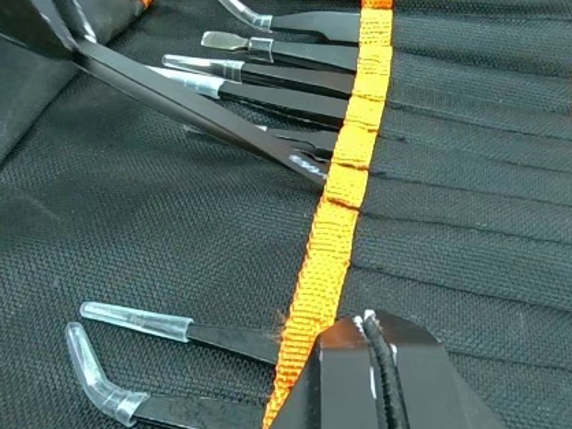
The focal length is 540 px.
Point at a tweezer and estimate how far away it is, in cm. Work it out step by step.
Pixel: (327, 82)
Opposite edges: (161, 59), (352, 86)
Apparent size = √((352 - 161)² + (86 - 59)²) = 193 px
Real size ≈ 5.5 cm
Distance from the camera = focal length × real size / apparent size = 540 × 5.5 / 193 = 15.4 cm
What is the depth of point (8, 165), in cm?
13.0
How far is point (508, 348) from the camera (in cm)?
10.5
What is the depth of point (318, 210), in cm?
11.9
